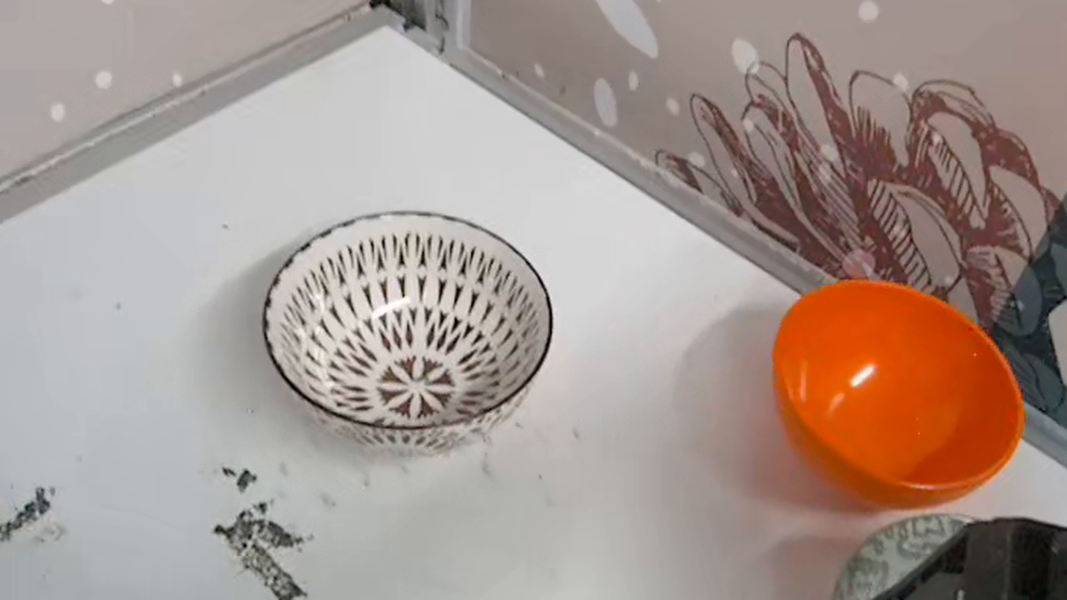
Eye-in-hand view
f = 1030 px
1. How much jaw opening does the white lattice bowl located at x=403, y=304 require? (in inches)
about 4.2 inches
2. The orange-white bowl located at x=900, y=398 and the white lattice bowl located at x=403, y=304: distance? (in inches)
about 9.2 inches
